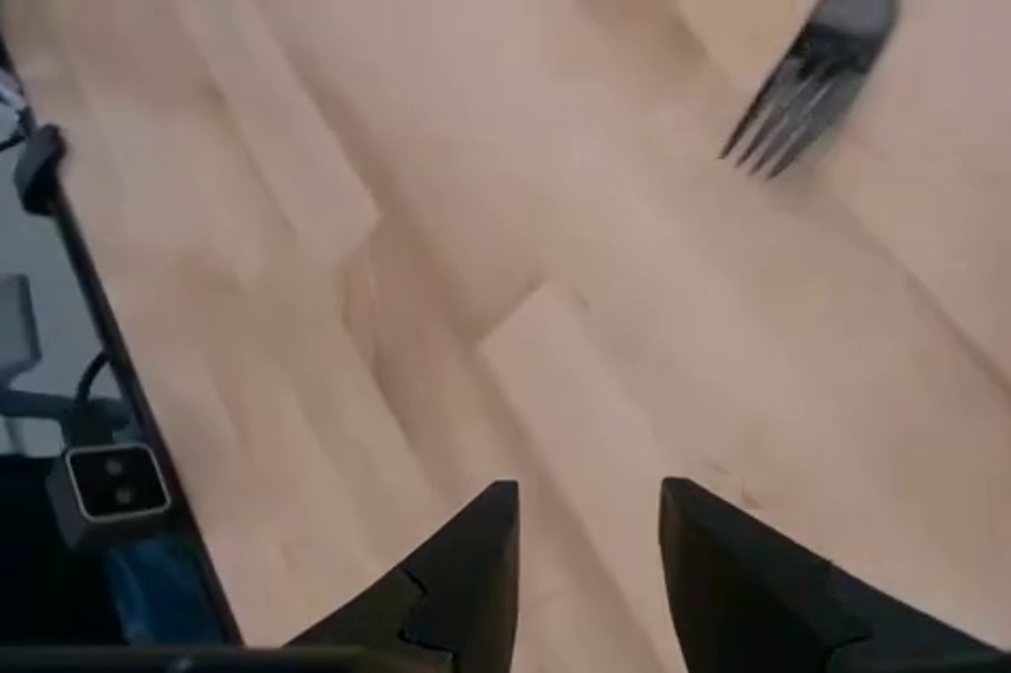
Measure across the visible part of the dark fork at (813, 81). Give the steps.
Real span ≈ 2.5 cm
Edge pixels: (784, 61), (850, 107)
Span in pixels = sqrt((850 - 784)^2 + (107 - 61)^2) = 80 px
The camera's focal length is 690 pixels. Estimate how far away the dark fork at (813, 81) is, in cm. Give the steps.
Depth = focal length * real span / span in pixels = 690 * 2.5 / 80 = 21.6 cm
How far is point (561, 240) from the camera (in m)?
0.25
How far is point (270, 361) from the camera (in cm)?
33.4
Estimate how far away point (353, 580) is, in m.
0.30
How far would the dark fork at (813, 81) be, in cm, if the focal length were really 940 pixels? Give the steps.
Depth = focal length * real span / span in pixels = 940 * 2.5 / 80 = 29.4 cm
